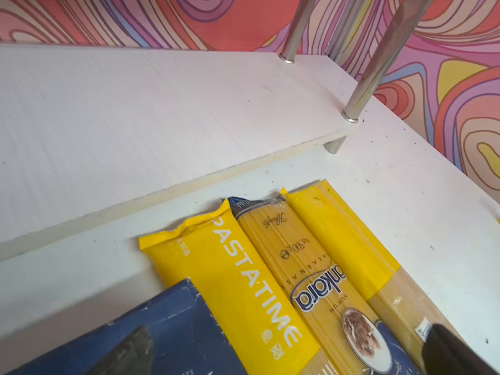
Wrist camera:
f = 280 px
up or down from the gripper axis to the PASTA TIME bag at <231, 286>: Down
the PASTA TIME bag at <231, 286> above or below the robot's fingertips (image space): Above
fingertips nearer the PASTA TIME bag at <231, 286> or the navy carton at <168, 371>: The navy carton
